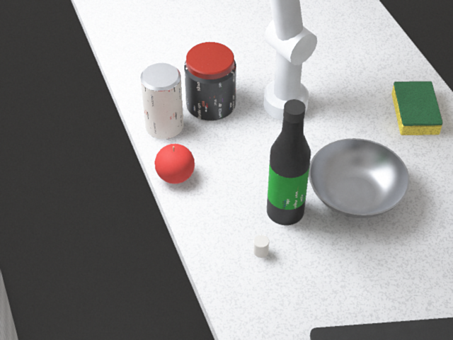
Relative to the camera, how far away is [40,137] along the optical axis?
2.71 meters

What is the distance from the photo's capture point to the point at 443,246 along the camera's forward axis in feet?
4.22

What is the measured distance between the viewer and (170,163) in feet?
4.34

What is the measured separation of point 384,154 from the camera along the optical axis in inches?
53.62

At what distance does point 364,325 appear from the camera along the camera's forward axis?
46.61 inches

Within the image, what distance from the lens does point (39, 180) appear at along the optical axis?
2.59 m

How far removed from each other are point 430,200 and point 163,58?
557 mm

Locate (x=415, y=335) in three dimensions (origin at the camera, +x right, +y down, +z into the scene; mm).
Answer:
(264, 231, 1174)

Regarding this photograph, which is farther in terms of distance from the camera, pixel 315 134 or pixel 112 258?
pixel 112 258

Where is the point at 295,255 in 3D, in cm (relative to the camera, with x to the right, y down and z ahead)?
(10.5, 12.9, 127.6)

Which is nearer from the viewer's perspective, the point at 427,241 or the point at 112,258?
the point at 427,241

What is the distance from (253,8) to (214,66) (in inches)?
12.67

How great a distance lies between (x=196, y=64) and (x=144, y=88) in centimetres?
9.9

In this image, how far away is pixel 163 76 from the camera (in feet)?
4.45

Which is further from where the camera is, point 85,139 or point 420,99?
point 85,139

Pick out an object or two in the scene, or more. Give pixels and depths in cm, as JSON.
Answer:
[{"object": "cylinder", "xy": [261, 246], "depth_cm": 125.3}, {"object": "jar", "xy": [210, 81], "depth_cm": 138.5}]

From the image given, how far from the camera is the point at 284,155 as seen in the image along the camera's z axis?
1.20 m

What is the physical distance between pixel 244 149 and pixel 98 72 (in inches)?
62.91
